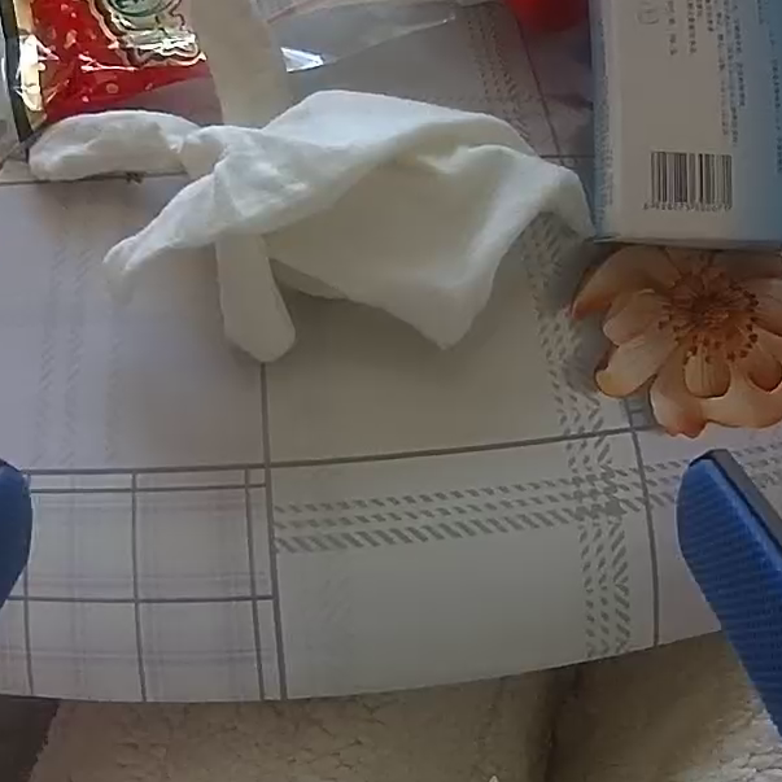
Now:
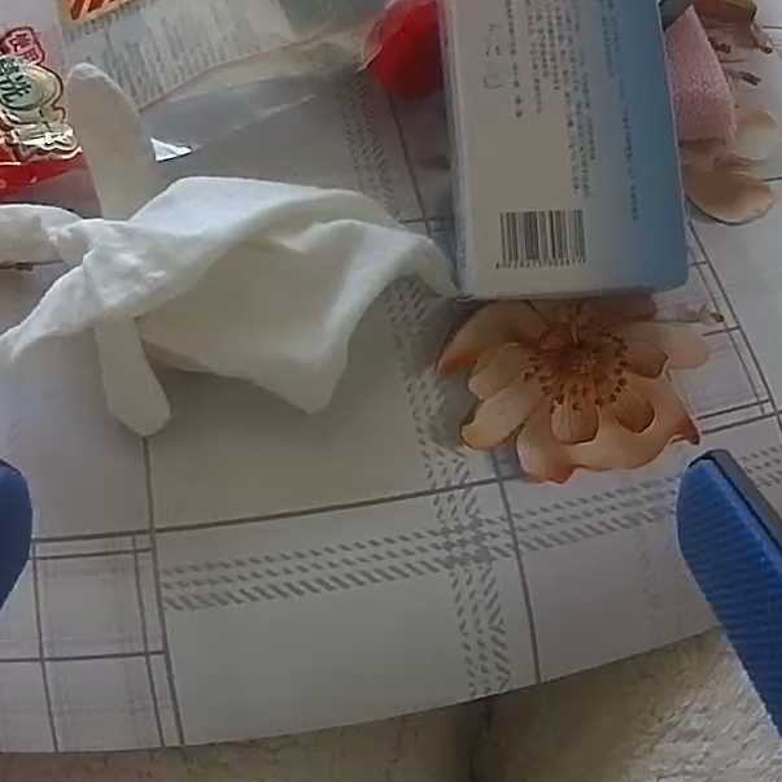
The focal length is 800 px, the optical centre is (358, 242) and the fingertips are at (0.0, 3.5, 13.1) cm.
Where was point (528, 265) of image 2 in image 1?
[676, 208]
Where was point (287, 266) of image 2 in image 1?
[430, 190]
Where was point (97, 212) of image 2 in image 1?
[223, 121]
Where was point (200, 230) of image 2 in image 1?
[345, 143]
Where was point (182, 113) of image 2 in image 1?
[311, 27]
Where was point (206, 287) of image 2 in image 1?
[345, 205]
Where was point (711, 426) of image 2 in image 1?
out of view
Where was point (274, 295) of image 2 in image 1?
[414, 219]
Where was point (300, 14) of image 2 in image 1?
out of view
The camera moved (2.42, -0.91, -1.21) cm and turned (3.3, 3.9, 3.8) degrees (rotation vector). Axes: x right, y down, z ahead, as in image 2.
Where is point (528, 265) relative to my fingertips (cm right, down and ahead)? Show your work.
Match in image 1: (676, 208)
Lens distortion: too large to triangulate
Depth by eye ≈ 23.2 cm
Right of the camera = (x - centre x) · depth / focal length = (528 - 358) · 23.2 / 800 = 4.9 cm
Down from the camera = (y - centre y) · depth / focal length = (265 - 242) · 23.2 / 800 = 0.7 cm
From the fingertips = (right, down, depth) - fingertips = (4.9, 0.7, 23.2) - (0.0, 3.5, 13.1) = (4.9, -2.8, 10.1) cm
Would the fingertips close on that exact spot? no
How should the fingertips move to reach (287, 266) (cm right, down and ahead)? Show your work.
Match in image 1: (430, 190)
Lens distortion: small
Without the rotation = (430, 190) rotated by (-3.3, -3.9, -3.8) degrees = (373, 233)
Shift in x = 373 - 287 = 86 px
Pixels from centre = 373 - 358 = 15 px
Depth = (focal length · move right - pixels from centre · move ahead) / shift = (800 · 2.42 - 15 · (-1.21)) / 86 = (1936 - (-18.15)) / 86 = 1954.15 / 86 = 22.7 cm
Right of the camera = (x - centre x) · depth / focal length = (287 - 358) · 22.7 / 800 = -2.0 cm
Down from the camera = (y - centre y) · depth / focal length = (266 - 242) · 22.7 / 800 = 0.7 cm
From the fingertips = (right, down, depth) - fingertips = (-2.0, 0.7, 22.7) - (0.0, 3.5, 13.1) = (-2.0, -2.8, 9.6) cm
Would the fingertips close on that exact spot? no
